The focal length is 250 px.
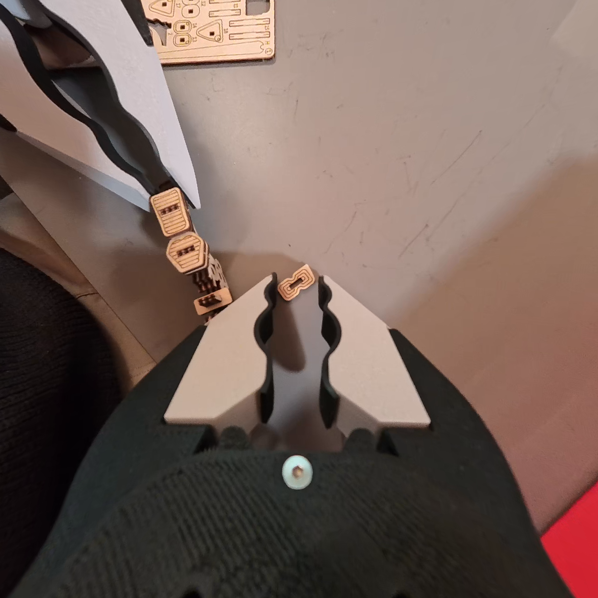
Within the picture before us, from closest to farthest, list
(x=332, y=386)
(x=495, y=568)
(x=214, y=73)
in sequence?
(x=495, y=568), (x=332, y=386), (x=214, y=73)

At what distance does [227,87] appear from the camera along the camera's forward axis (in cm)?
17.1

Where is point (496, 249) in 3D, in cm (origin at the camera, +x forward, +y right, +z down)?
(15.5, 12.2, -3.0)

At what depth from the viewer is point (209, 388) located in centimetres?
7.1

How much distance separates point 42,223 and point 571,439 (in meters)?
0.355

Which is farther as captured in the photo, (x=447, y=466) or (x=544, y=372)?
(x=544, y=372)

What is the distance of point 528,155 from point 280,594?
0.234m

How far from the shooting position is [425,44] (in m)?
0.167

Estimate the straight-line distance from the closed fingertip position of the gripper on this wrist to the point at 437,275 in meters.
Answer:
0.086

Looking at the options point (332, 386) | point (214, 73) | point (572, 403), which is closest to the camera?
point (332, 386)

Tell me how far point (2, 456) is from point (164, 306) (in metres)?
0.122

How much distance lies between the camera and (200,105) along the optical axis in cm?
17.0

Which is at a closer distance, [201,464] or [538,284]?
[201,464]

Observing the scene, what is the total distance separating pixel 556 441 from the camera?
14.4 centimetres

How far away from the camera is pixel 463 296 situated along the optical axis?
154 millimetres

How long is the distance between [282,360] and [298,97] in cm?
17.4

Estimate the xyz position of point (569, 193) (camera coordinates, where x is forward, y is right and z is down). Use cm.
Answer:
(15.5, 16.7, -6.5)

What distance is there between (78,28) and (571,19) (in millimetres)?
280

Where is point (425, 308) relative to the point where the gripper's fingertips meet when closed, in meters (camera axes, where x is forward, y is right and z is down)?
(0.002, 0.078, 0.020)

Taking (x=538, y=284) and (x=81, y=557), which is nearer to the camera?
(x=81, y=557)

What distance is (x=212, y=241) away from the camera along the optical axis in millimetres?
163

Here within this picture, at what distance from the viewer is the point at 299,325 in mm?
157

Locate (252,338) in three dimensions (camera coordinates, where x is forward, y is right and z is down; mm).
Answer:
(88, -16, 14)

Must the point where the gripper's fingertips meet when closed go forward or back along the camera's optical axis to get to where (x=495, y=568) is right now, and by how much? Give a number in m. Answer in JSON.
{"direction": "back", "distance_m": 0.114}

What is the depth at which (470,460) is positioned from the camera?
55 millimetres

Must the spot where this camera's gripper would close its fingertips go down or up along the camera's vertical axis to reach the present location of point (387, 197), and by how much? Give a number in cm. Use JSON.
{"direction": "up", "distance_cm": 5.0}

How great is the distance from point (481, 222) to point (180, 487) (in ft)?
0.636
